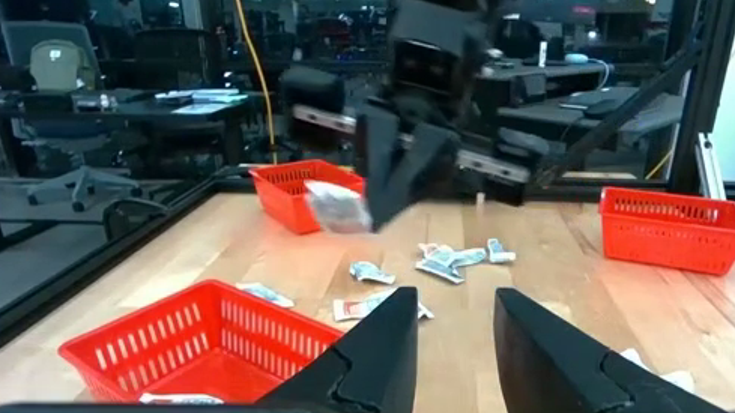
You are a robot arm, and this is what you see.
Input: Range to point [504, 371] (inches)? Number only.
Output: 3.7
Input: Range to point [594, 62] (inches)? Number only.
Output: 58.4
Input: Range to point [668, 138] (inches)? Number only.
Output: 38.4
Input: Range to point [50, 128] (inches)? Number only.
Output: 107.0
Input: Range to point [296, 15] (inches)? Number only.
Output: 136.4
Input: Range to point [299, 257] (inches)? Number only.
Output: 22.2
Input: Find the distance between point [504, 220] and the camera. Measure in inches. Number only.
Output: 25.9
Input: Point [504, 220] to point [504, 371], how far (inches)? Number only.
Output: 23.2
